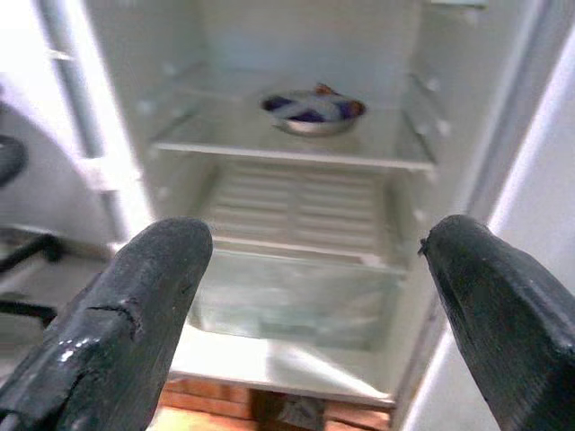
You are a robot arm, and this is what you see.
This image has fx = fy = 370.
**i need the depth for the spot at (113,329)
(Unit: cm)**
about 5.6 centimetres

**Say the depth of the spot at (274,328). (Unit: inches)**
about 26.5 inches

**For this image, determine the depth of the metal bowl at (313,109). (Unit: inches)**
about 20.4 inches

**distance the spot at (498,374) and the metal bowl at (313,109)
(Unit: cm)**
about 48.0 centimetres

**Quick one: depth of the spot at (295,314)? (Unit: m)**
about 0.647 metres

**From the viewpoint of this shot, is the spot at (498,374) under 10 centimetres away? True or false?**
true

